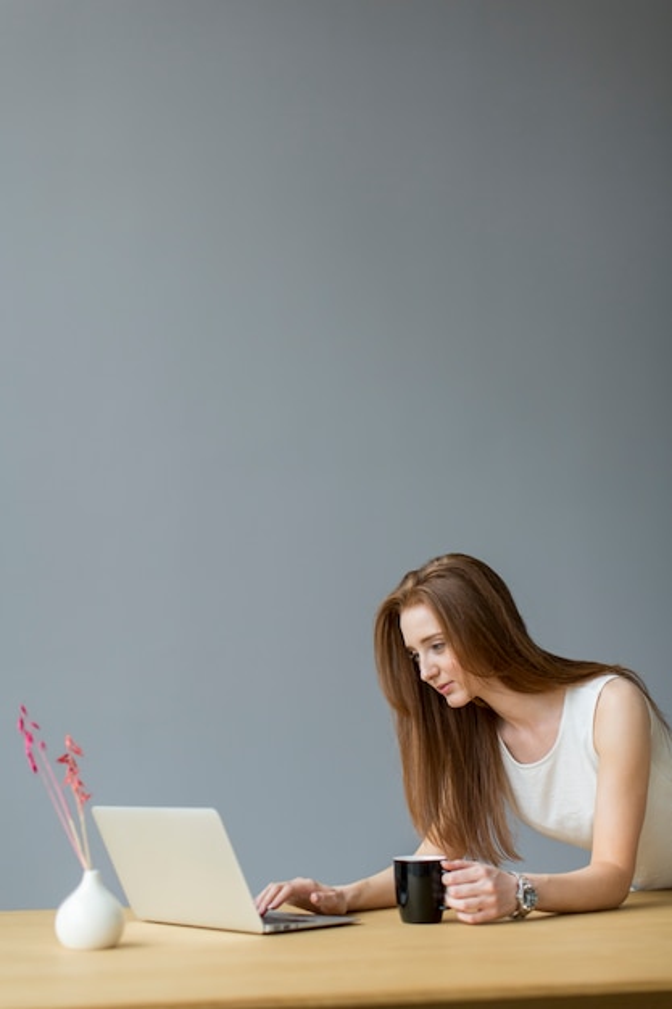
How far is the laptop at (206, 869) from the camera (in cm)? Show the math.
Opposite edges: (92, 809), (353, 923)
True span ≈ 41.5 cm
Span in the image = sqrt((353 - 92)^2 + (923 - 809)^2) = 285 px
Focal length ≈ 2430 px
Depth = focal length * true span / span in the image = 2430 * 41.5 / 285 = 353.8 cm
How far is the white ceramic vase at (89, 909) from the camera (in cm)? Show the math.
Opposite edges: (88, 869), (88, 950)
True span ≈ 11.3 cm
Span in the image = 950 - 869 = 81 px
Depth = focal length * true span / span in the image = 2430 * 11.3 / 81 = 339.0 cm
